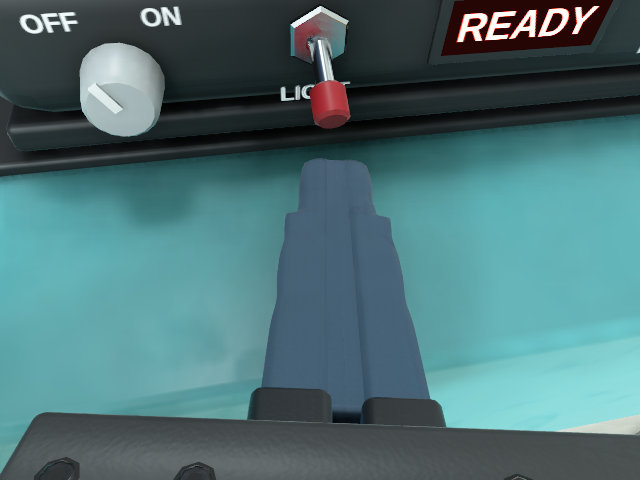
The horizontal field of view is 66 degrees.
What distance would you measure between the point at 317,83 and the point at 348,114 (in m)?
0.015

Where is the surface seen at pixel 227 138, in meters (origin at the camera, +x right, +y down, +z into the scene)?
(-0.037, -0.040, 0.198)

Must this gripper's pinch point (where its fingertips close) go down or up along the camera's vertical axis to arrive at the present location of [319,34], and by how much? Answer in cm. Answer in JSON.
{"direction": "up", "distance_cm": 4.8}

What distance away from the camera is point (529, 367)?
0.545 ft

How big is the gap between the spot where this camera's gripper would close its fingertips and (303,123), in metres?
0.043

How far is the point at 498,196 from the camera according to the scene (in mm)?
193

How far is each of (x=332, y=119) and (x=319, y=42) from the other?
0.087 feet

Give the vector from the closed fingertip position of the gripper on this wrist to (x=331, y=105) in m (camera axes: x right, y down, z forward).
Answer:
(-0.001, -0.022, -0.013)

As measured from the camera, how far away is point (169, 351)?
0.148 metres

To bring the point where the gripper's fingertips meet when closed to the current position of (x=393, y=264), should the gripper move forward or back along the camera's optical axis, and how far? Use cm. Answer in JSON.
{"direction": "back", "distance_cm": 5.6}

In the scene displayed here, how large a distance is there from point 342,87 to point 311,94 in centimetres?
1.0

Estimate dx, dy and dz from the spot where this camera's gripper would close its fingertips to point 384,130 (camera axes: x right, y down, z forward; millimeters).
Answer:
(22, -26, 39)

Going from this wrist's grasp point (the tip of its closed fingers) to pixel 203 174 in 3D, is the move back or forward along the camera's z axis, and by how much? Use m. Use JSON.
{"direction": "forward", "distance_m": 0.027}

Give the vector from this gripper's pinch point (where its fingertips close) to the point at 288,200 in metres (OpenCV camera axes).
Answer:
(-0.017, 0.004, 0.020)

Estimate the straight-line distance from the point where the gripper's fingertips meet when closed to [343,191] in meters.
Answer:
0.025

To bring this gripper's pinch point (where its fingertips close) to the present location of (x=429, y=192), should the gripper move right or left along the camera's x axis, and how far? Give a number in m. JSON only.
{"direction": "right", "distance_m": 0.038}

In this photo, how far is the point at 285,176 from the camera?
0.195m

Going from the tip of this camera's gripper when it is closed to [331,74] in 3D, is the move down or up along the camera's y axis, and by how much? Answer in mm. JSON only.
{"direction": "up", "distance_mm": 34}

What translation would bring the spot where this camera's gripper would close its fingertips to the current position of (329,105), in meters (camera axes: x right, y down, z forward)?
(-0.002, -0.023, -0.013)

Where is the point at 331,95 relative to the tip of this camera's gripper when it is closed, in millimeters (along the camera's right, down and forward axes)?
(-1, -26, -12)
